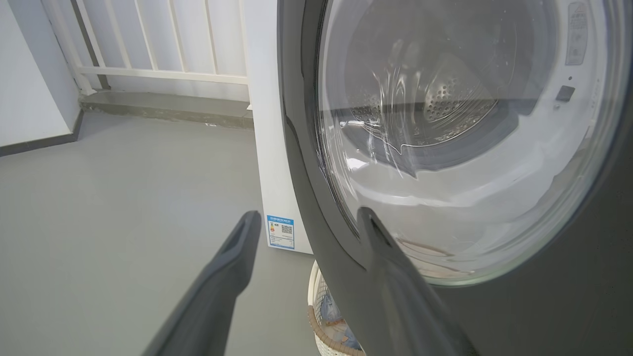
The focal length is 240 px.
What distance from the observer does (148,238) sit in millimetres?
630

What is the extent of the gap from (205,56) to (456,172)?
45.51 inches

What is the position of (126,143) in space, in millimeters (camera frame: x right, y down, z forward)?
(-821, -129, 1029)

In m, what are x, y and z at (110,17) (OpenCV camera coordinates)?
(-0.926, -0.701, 1.033)

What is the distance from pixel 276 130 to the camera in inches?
16.67

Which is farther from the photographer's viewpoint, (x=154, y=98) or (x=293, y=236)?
(x=154, y=98)

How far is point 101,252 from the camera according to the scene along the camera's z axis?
0.585 m

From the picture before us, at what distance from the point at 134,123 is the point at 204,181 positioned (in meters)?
0.688

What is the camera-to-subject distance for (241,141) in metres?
1.081

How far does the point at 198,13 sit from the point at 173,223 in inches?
35.02

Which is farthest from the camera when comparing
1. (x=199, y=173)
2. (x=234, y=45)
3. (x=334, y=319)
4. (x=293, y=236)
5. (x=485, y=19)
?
(x=234, y=45)

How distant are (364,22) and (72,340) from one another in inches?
29.49

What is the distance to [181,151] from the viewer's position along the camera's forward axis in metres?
0.988

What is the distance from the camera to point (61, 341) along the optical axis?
0.421m

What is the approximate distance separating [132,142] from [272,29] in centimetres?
101.1

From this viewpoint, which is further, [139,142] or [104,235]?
[139,142]

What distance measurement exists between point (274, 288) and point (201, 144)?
0.749 m

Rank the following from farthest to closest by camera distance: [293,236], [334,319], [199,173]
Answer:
[199,173], [293,236], [334,319]

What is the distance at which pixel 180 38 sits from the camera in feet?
3.526

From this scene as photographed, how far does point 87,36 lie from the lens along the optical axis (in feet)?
3.586

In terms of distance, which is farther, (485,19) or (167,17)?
(167,17)

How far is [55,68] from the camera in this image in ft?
3.343

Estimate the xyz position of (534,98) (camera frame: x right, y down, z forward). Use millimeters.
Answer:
(319, -109, 341)
